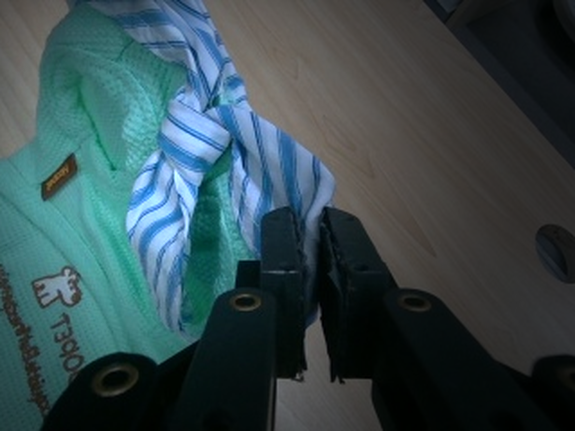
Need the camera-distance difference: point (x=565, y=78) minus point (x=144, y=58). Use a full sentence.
Subtracting the depth of point (x=144, y=58) from that of point (x=565, y=78) gives 1202 millimeters.

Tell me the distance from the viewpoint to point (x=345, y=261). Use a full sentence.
From the look of it, point (x=345, y=261) is 74 millimeters from the camera.

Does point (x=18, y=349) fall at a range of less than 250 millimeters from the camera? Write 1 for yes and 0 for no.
1

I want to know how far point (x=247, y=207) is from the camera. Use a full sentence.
Point (x=247, y=207) lies at roughly 94 millimeters from the camera.

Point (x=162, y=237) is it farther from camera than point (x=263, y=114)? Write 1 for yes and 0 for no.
0

